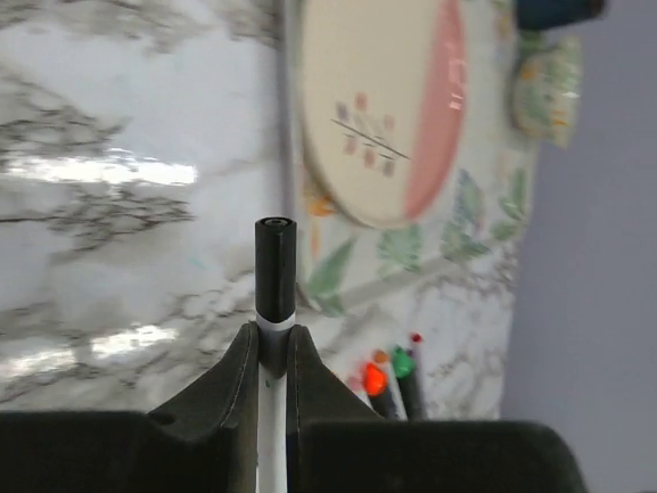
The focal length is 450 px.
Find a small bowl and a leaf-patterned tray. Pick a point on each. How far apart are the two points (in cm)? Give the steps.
Small bowl: pixel (548, 80), depth: about 46.2 cm
Leaf-patterned tray: pixel (353, 262), depth: about 34.3 cm
Gap in the image plane: about 29.4 cm
Depth gap = 46.2 - 34.3 = 11.9 cm
Distance = sqrt(gap in the image plane^2 + depth gap^2) = sqrt(29.4^2 + 11.9^2) = 31.7 cm
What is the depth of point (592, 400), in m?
0.648
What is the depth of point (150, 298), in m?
0.229
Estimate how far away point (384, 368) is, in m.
0.392
